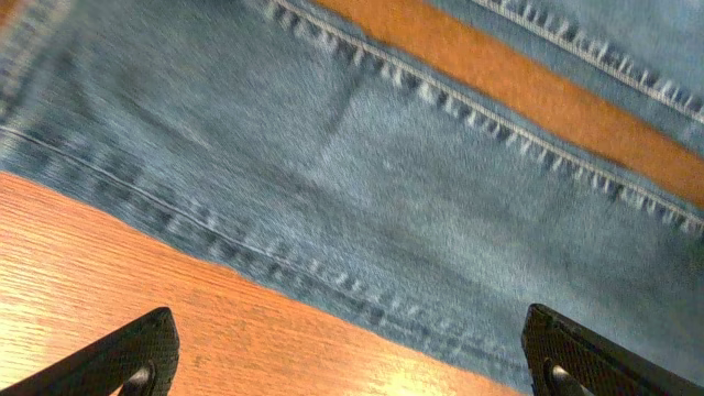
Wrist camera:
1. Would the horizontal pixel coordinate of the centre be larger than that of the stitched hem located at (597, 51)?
No.
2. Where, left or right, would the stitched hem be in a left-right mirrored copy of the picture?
Left.
